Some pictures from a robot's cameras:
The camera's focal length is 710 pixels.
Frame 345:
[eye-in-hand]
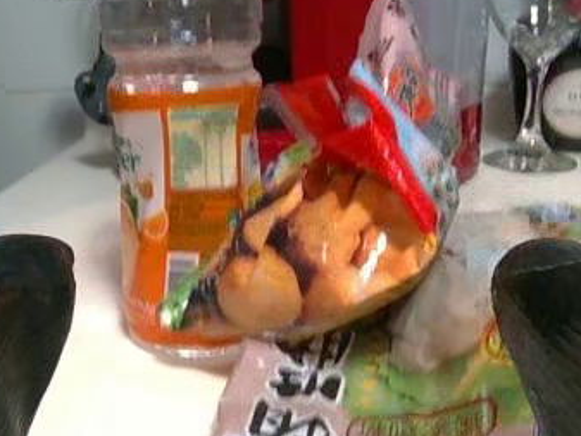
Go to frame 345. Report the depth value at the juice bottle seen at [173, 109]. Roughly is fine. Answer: 219 mm
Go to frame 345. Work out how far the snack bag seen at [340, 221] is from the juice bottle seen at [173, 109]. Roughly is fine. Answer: 65 mm
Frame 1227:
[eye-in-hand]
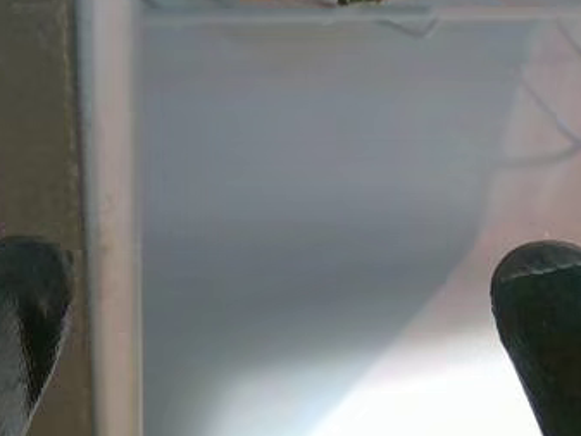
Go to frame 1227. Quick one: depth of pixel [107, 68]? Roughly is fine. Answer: 140 mm
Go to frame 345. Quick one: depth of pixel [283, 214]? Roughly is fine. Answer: 210 mm
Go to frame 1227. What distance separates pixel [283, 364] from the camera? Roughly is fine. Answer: 361 mm
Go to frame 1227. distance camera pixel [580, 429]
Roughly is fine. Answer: 84 mm
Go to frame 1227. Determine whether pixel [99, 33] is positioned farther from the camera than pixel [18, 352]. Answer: yes
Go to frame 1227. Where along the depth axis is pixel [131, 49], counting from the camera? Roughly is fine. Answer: 141 mm
